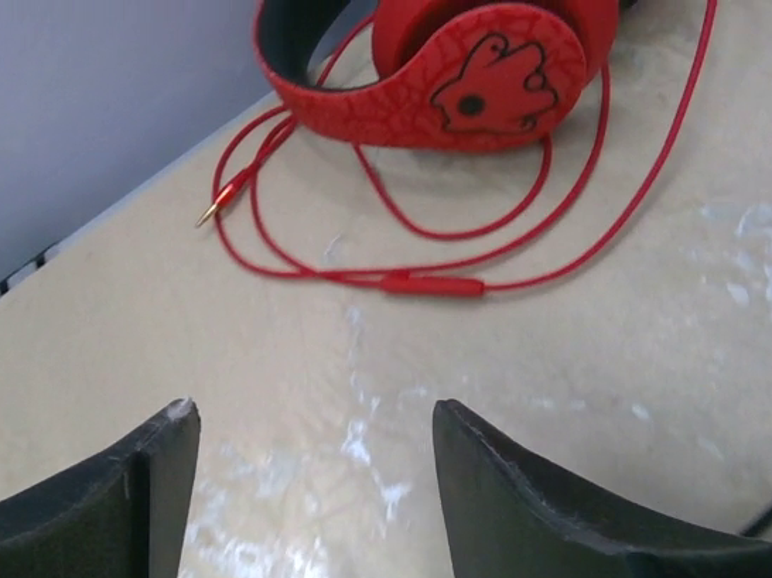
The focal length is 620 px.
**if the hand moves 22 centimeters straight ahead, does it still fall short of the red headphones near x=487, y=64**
Nope

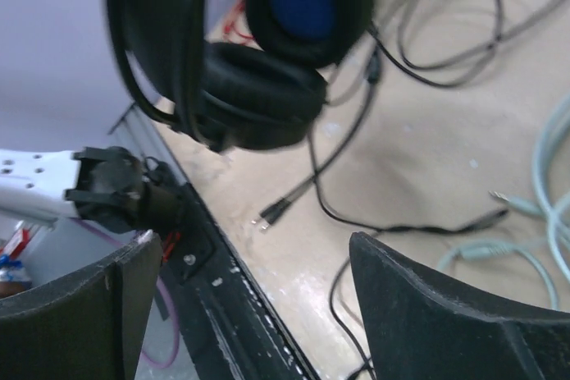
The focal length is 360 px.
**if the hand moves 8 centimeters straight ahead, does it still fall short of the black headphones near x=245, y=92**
Yep

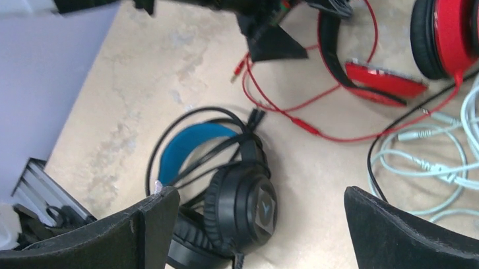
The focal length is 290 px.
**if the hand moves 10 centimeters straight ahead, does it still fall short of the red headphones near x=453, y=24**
Yep

